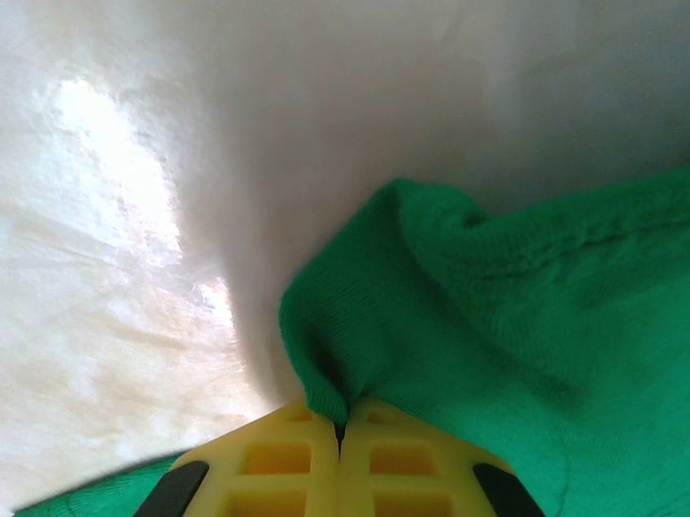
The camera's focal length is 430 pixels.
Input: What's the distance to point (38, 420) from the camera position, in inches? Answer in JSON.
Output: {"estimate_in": 3.6}
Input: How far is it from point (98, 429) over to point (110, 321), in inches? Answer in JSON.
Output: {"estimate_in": 1.3}
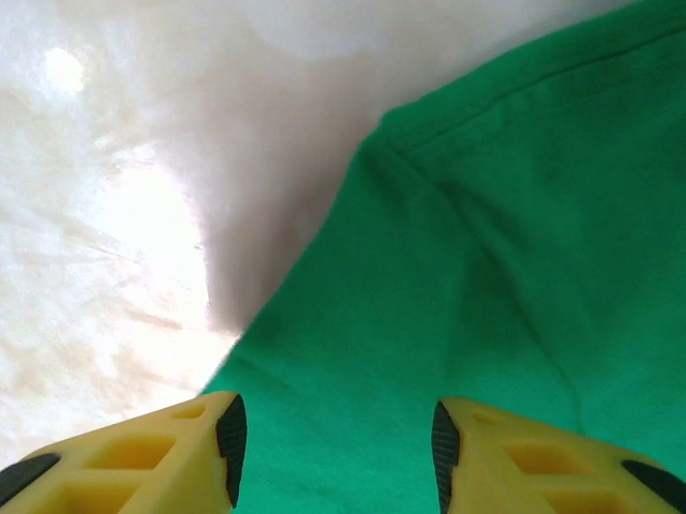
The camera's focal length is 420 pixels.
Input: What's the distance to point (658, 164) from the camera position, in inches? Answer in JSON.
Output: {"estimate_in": 3.4}
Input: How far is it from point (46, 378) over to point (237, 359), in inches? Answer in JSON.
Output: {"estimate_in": 2.1}
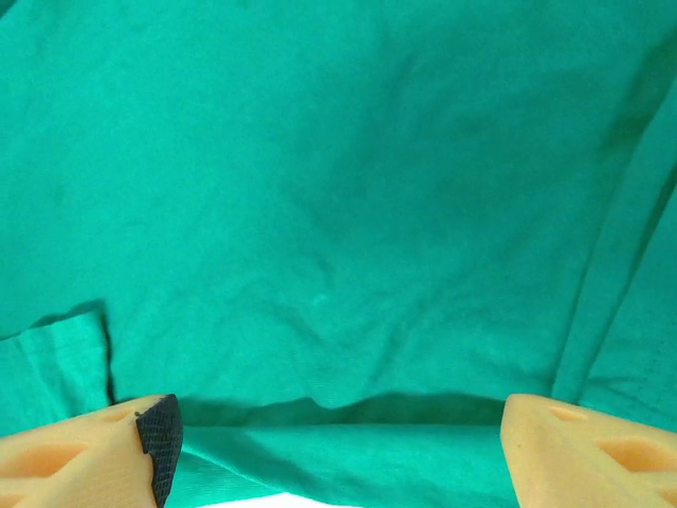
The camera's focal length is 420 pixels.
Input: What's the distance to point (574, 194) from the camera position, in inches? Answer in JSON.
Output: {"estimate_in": 5.9}
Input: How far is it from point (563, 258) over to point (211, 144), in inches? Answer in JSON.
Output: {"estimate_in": 7.3}
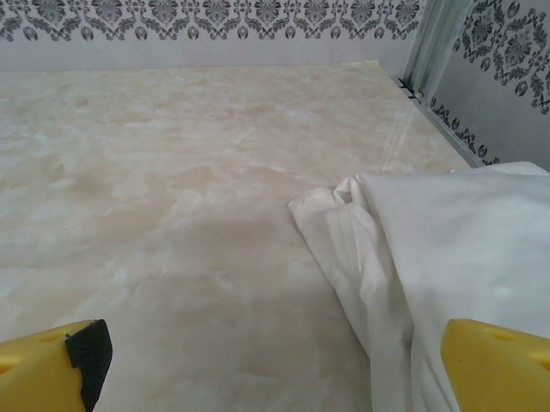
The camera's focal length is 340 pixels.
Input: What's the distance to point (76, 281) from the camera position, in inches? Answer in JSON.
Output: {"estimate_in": 8.2}
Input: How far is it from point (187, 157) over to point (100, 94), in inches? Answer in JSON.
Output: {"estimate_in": 6.1}
